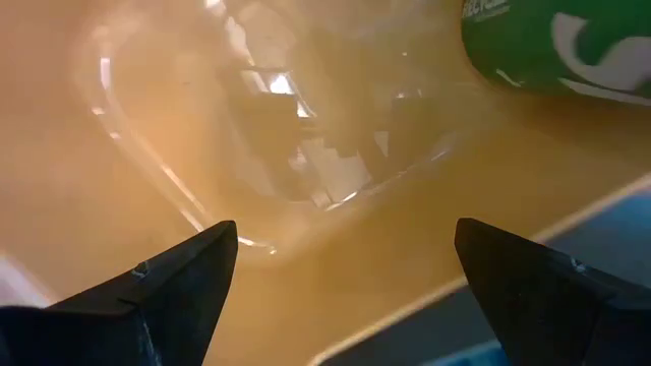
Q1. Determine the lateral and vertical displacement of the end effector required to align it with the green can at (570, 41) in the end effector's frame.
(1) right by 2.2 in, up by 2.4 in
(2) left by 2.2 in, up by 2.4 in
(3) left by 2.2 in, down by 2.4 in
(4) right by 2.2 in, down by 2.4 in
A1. 1

